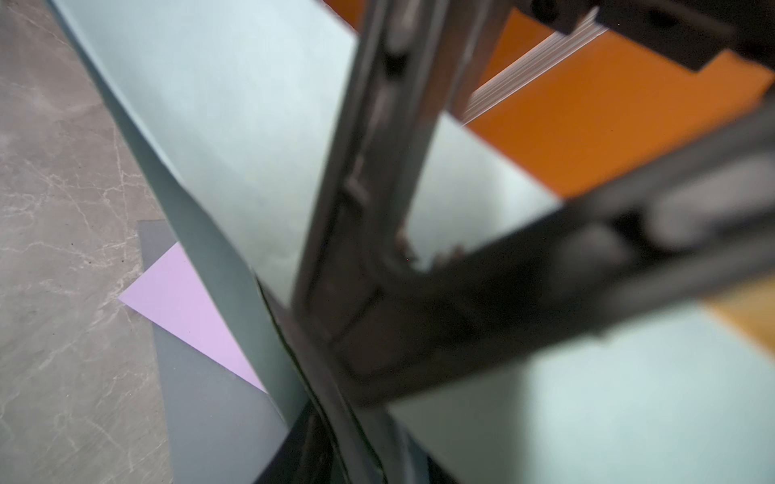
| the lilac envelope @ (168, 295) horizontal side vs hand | Left |
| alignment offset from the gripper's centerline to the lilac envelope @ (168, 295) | Left by 16.1cm, then down by 4.1cm |
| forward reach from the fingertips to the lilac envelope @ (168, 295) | 10.1cm |
